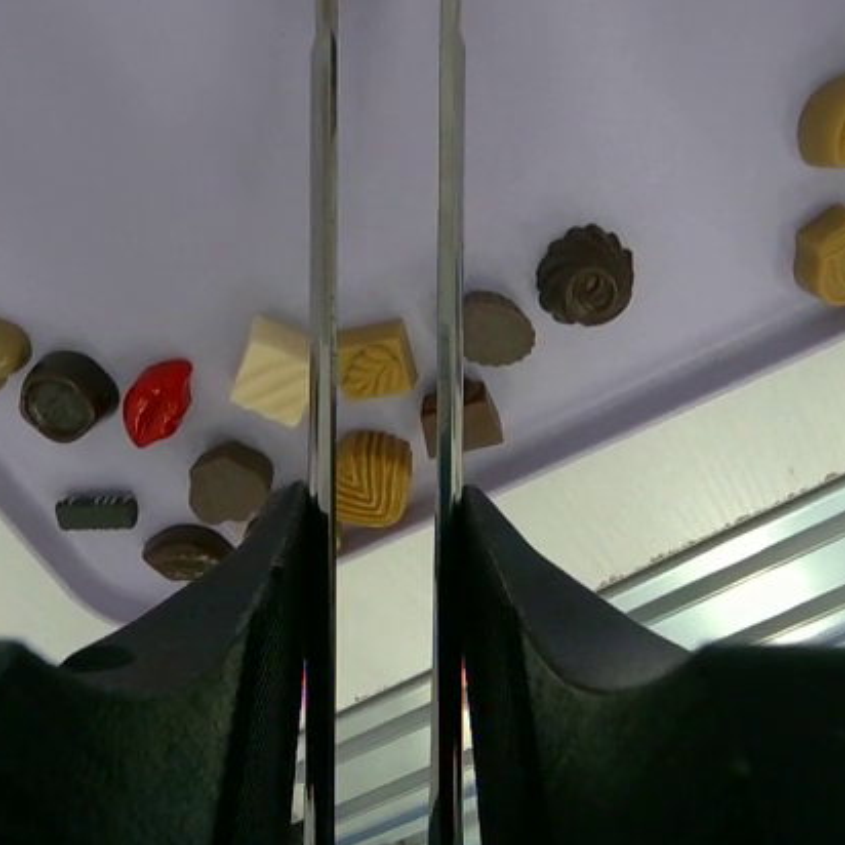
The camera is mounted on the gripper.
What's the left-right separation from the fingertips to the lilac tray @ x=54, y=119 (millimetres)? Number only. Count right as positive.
-94

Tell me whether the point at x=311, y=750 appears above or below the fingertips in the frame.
below

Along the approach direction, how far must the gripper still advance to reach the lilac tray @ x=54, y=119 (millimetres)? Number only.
127

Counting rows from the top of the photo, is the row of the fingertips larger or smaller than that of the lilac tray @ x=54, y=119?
larger

